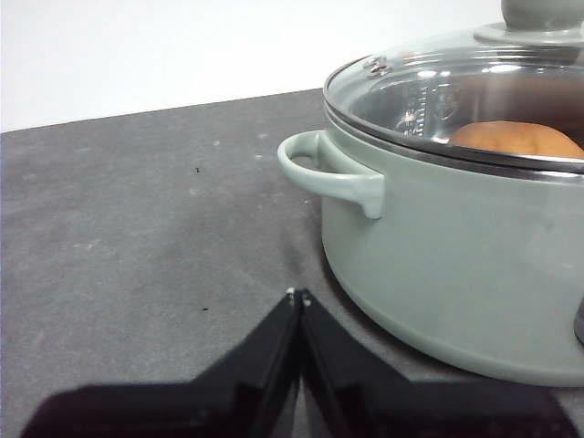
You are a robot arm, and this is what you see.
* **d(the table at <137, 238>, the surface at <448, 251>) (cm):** 30
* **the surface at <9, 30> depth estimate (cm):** 62
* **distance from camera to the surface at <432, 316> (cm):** 22
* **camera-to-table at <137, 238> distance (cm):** 39
